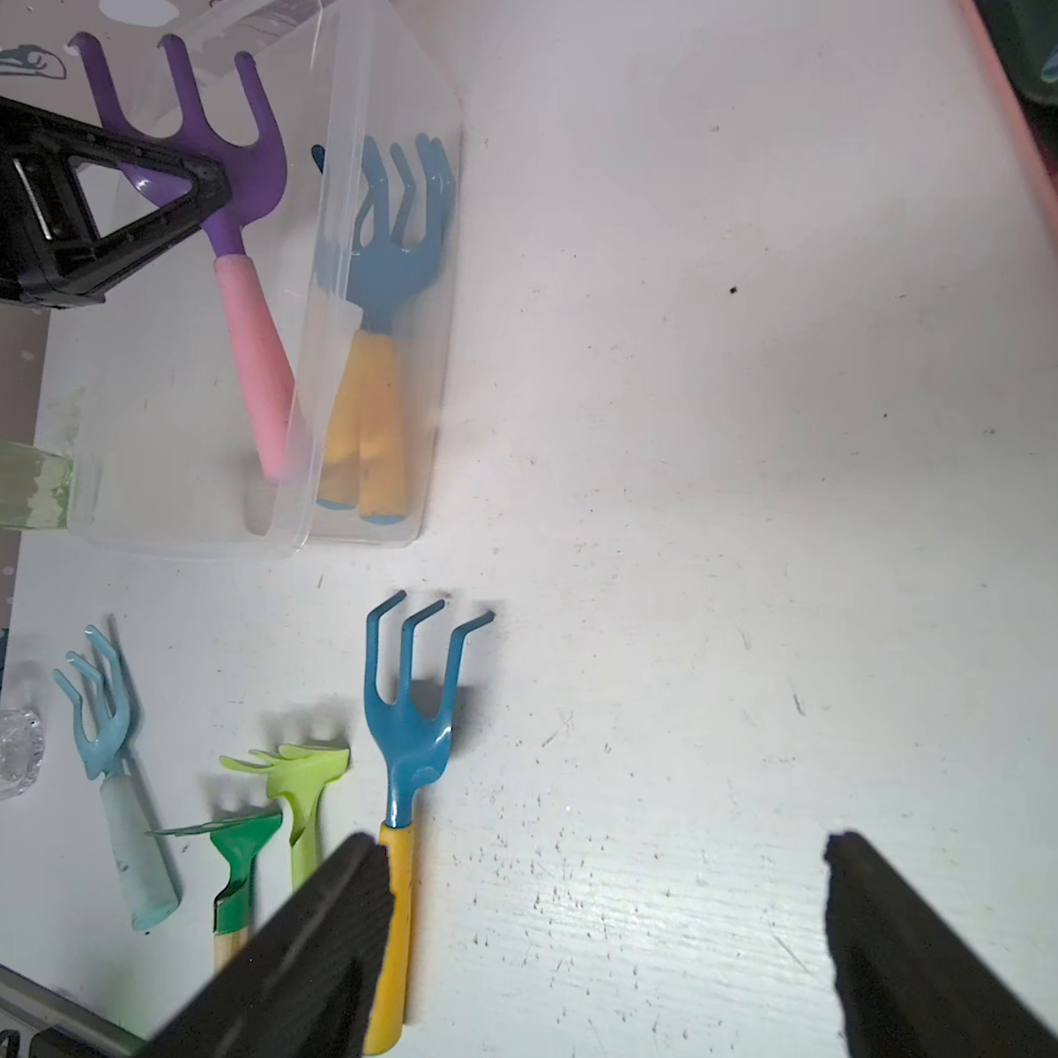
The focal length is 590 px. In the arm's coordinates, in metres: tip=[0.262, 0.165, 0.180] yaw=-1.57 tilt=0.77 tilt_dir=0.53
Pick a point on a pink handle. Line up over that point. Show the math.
Pink handle: at (263, 365)
Spot straight below the gripper: (781, 729)
Offset right in the image ~ -0.208 m
Offset up in the image ~ 0.149 m
Image right, in the arm's axes = (cos(yaw), sin(yaw)) = (cos(-1.57), sin(-1.57)) = (0.001, -1.000)
Image up, in the arm's axes = (-sin(yaw), cos(yaw)) = (1.000, 0.001)
Move = offset right * image right + offset up * image up = -0.208 * (0.001, -1.000) + 0.149 * (1.000, 0.001) = (0.149, 0.208) m
New position = tip + move = (0.262, 0.165) + (0.149, 0.208) = (0.411, 0.373) m
Distance to move = sqrt(0.149**2 + 0.208**2) = 0.256 m
Already lined up (within 0.02 m)? 0.256 >= 0.02, so no
